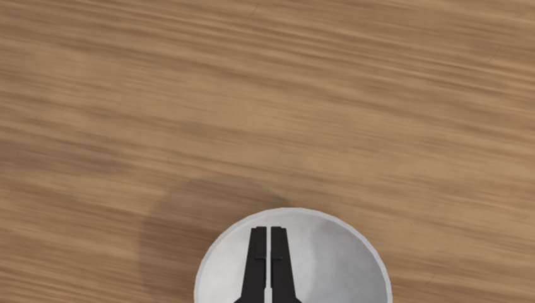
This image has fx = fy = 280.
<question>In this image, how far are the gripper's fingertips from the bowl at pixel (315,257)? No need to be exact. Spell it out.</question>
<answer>Eight centimetres.</answer>
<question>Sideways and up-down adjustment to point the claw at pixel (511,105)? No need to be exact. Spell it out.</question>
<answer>Right sixteen centimetres, then up four centimetres.</answer>
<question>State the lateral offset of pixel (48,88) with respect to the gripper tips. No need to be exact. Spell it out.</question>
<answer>Left sixteen centimetres.</answer>
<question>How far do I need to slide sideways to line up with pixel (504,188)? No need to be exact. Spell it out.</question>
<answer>Right sixteen centimetres.</answer>
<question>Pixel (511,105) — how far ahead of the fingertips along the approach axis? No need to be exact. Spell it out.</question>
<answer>Eight centimetres.</answer>
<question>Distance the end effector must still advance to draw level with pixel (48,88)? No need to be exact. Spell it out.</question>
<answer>Ten centimetres.</answer>
